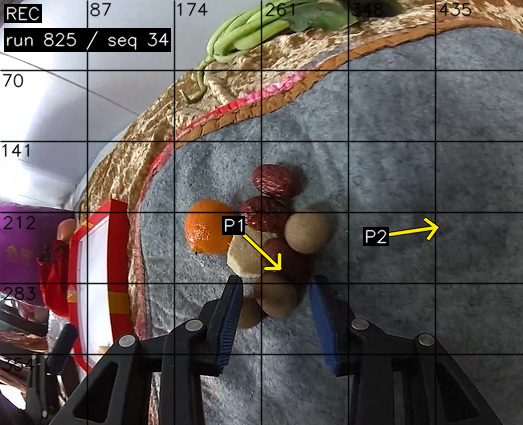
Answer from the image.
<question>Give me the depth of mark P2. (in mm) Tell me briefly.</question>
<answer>Looks like 83 mm.</answer>
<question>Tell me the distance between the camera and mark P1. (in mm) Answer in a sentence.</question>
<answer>The camera is 118 mm from mark P1.</answer>
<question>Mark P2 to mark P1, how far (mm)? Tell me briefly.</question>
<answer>Estimated: 83 mm.</answer>
